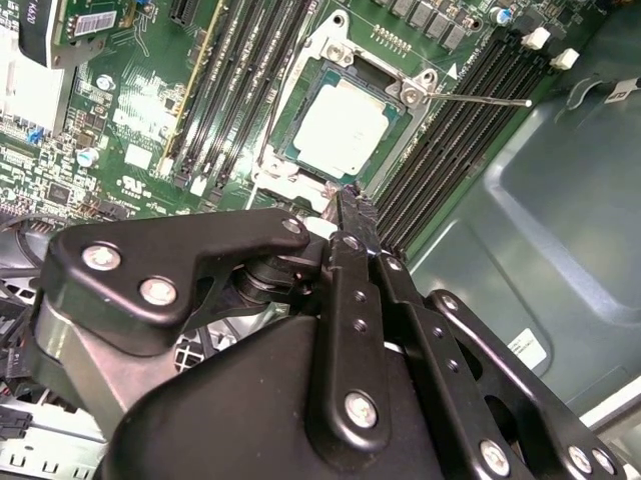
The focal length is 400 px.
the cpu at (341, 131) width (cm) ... 4
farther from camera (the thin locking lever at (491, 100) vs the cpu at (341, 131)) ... cpu
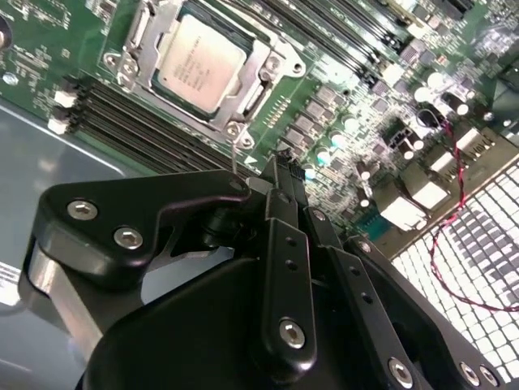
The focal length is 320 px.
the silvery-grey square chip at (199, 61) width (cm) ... 4
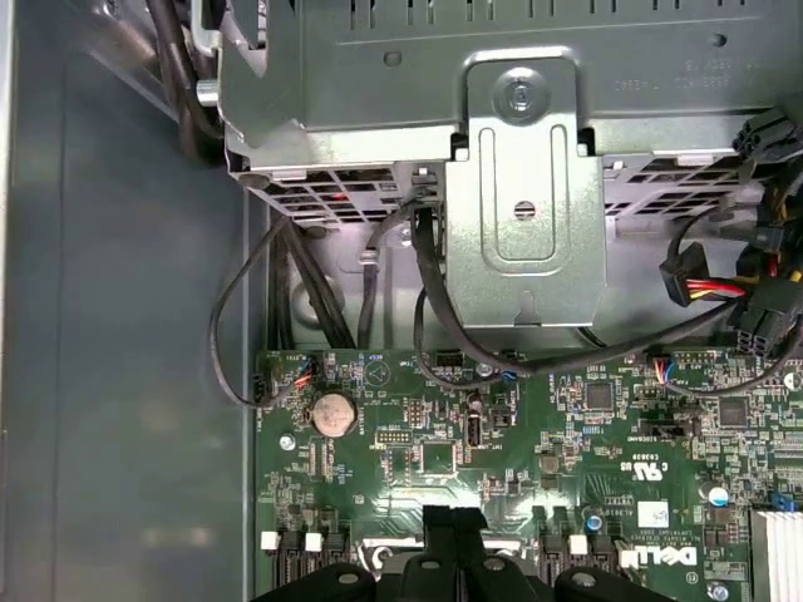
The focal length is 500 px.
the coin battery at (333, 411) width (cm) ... 2
